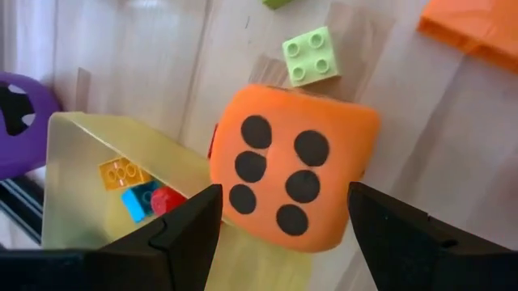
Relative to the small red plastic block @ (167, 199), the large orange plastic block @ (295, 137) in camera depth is closer.
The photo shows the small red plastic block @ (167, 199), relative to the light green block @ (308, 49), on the left.
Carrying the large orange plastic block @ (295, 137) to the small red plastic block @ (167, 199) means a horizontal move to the left in the frame.
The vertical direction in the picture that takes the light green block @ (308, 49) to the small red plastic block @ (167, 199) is down.
